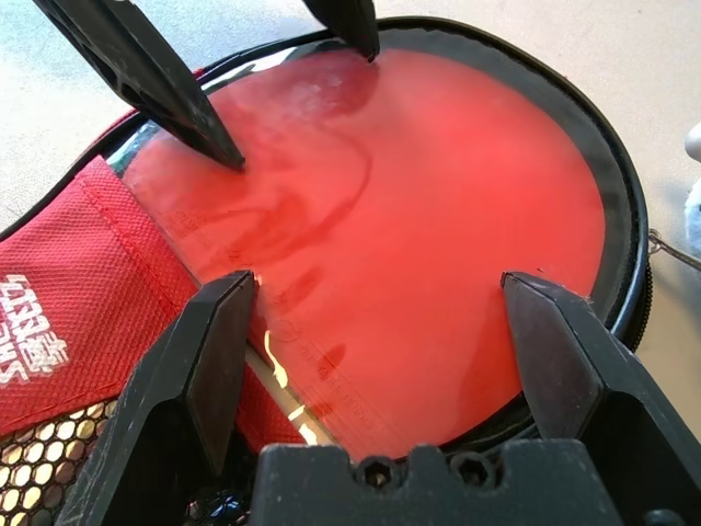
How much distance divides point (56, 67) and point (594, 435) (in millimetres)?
231

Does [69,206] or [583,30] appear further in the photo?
[583,30]

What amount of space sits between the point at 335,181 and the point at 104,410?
9.6 centimetres

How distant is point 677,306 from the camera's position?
0.469 ft

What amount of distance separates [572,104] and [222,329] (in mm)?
163

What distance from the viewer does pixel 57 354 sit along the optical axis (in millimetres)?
108

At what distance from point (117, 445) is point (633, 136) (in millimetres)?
209

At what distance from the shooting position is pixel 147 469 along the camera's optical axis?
70 millimetres

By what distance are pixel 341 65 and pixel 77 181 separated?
11.0cm

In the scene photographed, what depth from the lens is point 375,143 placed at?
15.9 centimetres

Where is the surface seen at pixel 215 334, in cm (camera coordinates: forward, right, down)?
(9.2, -2.8, 1.5)

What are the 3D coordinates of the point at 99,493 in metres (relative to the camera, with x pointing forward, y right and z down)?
(0.061, -0.035, 0.033)

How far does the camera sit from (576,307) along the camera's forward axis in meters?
0.097

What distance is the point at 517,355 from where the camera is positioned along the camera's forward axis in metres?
0.114

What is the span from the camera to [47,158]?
0.519 feet

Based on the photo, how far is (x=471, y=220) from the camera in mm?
144

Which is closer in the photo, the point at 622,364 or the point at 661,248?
the point at 622,364

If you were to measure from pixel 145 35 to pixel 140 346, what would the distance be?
3.58 inches

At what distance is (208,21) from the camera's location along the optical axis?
20.3 cm

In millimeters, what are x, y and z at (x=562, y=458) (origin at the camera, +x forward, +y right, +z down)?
(60, 31, 27)

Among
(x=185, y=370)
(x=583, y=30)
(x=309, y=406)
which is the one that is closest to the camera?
(x=185, y=370)

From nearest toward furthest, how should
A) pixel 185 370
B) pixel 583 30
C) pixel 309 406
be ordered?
1. pixel 185 370
2. pixel 309 406
3. pixel 583 30
